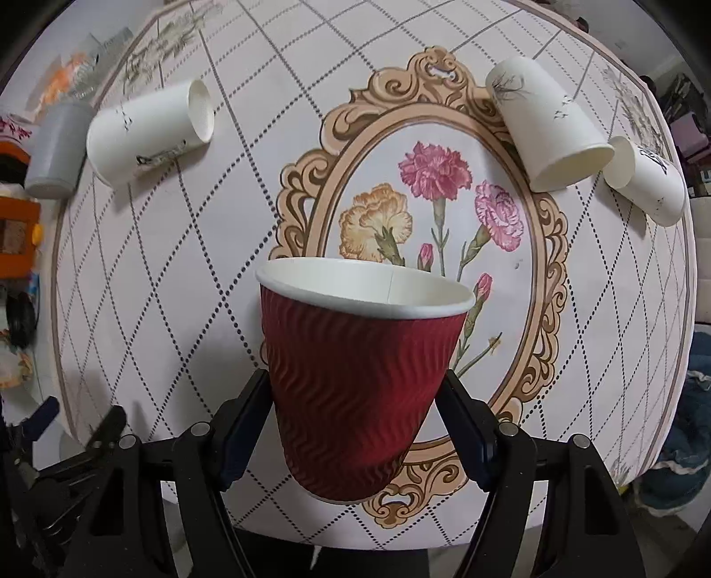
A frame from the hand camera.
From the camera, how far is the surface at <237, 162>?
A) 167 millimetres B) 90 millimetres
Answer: A)
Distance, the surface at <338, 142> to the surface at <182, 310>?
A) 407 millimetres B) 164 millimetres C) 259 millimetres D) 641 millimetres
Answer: B)
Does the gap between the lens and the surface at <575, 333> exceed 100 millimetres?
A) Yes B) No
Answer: A)
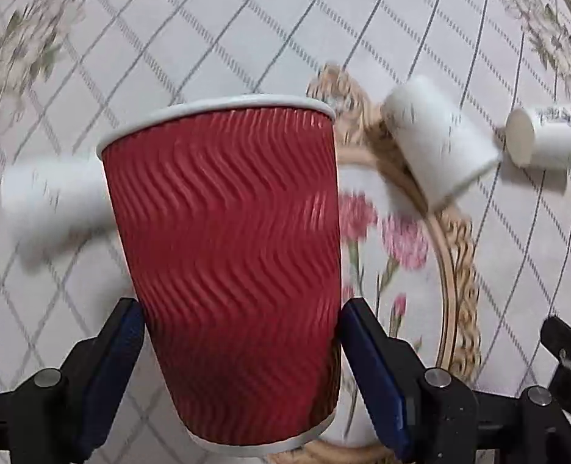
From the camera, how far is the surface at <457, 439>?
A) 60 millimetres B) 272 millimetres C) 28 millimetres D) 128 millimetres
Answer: A)
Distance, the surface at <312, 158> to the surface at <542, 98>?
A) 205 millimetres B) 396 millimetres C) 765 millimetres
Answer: B)
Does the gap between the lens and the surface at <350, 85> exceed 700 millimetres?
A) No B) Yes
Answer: A)
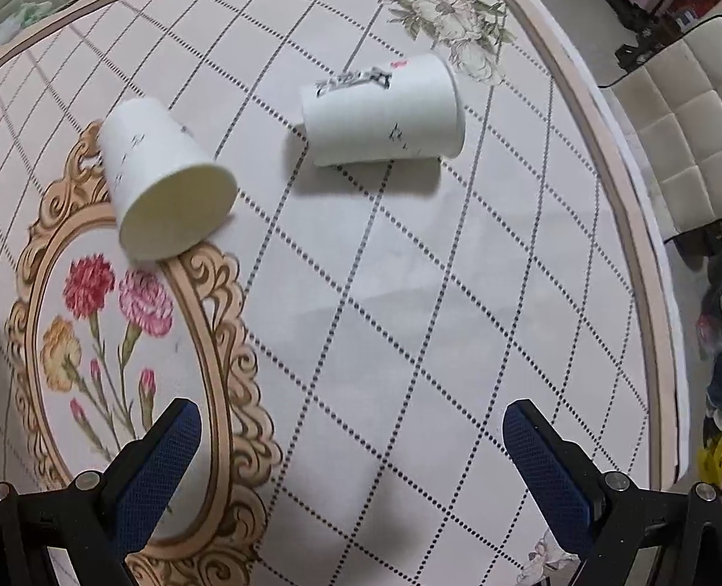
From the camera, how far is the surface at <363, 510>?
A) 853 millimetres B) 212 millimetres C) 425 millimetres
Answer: B)
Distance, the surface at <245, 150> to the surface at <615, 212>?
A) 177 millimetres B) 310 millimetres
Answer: B)
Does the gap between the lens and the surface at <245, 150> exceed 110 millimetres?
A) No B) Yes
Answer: B)
